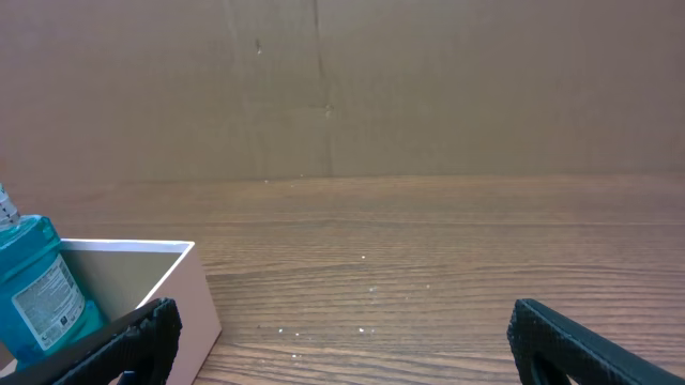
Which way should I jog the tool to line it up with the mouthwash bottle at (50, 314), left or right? left
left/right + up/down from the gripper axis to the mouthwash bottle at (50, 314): 23.5 cm to the left, 13.6 cm down
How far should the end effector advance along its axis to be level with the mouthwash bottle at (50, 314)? 13.8 cm
